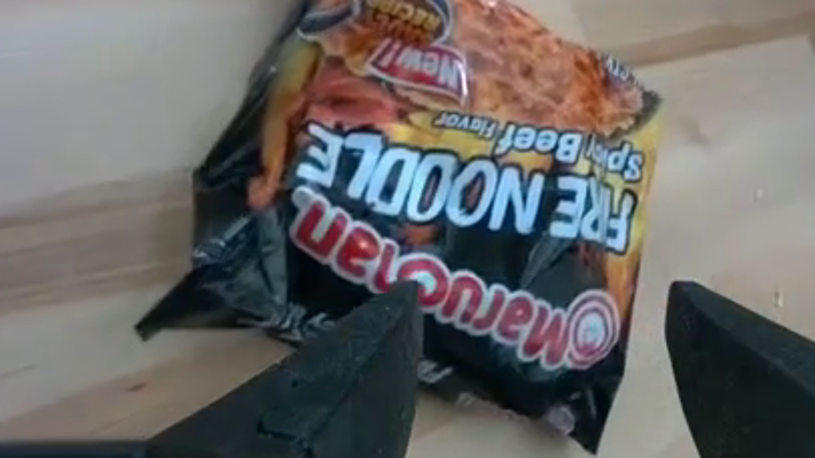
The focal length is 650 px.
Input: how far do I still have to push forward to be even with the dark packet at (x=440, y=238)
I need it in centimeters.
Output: The forward offset of the dark packet at (x=440, y=238) from the gripper's fingertips along the tool axis is 4.7 centimeters.
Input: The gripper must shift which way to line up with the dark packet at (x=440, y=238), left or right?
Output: To bring the tool in line with the dark packet at (x=440, y=238), nudge it left.
